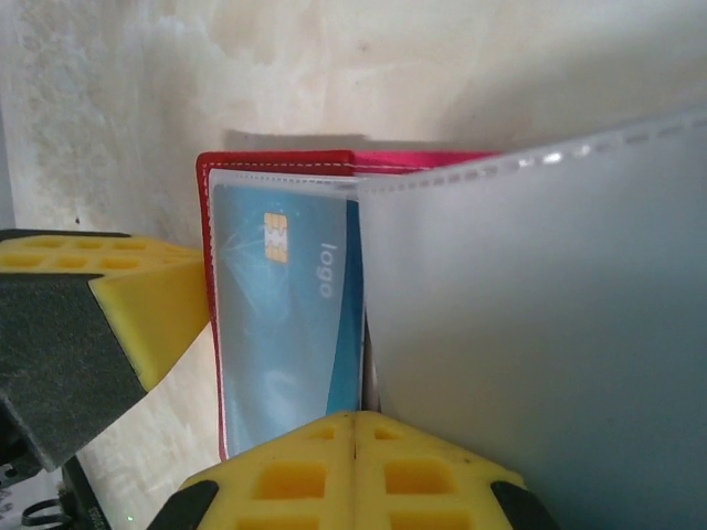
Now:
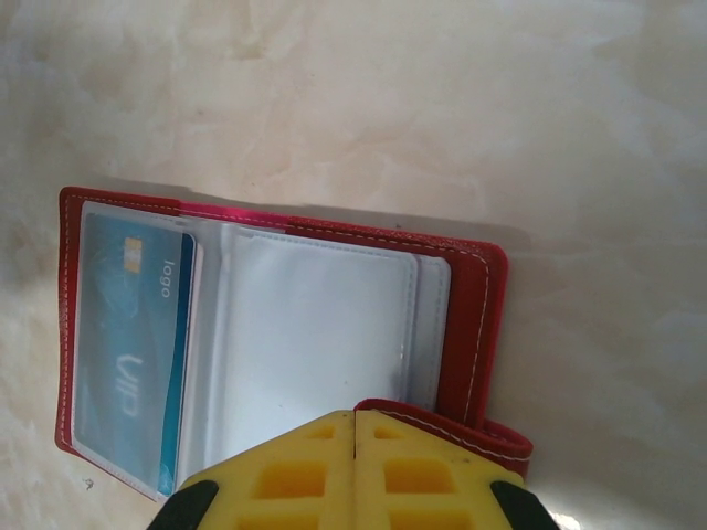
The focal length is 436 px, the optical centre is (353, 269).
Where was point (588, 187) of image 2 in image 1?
out of view
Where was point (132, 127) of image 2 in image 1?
[271, 83]
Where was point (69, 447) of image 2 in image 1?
hidden
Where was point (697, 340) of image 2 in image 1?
out of view
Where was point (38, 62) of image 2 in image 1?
[167, 18]
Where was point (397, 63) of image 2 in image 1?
out of view
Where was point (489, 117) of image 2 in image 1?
out of view
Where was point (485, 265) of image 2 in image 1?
out of view
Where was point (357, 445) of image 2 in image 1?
on the gripper
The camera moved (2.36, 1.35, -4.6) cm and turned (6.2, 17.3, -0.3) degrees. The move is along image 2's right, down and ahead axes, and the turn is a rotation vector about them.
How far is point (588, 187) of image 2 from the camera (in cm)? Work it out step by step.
Same point in image 1: out of view, so can't triangulate
Depth ≈ 9.0 cm
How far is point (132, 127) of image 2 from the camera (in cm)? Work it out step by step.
Same point in image 1: (271, 83)
Lens distortion: small
Without the rotation = (271, 83) rotated by (-6.2, -17.3, 0.3) degrees = (129, 119)
Shift in y = 119 − 127 = -8 px, too small to triangulate
Depth ≈ 15.3 cm
